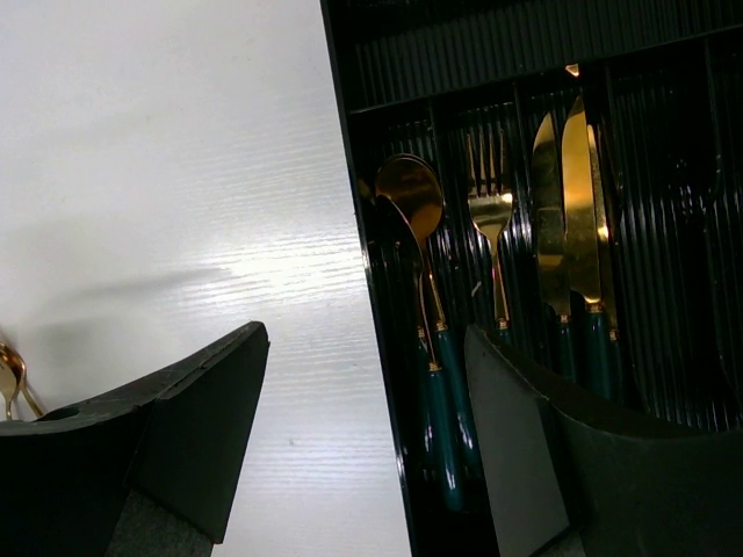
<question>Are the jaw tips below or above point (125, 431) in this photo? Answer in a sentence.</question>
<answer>In the photo, the jaw tips are above point (125, 431).</answer>
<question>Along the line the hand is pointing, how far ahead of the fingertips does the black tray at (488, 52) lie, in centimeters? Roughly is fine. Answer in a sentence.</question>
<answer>Depth-wise, along the approach, the black tray at (488, 52) lies in front of the fingers by 18 centimeters.</answer>
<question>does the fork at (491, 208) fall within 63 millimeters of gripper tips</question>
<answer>No</answer>
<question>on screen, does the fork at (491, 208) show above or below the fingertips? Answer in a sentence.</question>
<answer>The fork at (491, 208) appears above the fingertips in the photo.</answer>
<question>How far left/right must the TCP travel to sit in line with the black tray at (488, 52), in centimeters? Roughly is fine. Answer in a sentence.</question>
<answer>Seen from the wrist camera, the black tray at (488, 52) is offset from the fingertips by 6 centimeters right.</answer>
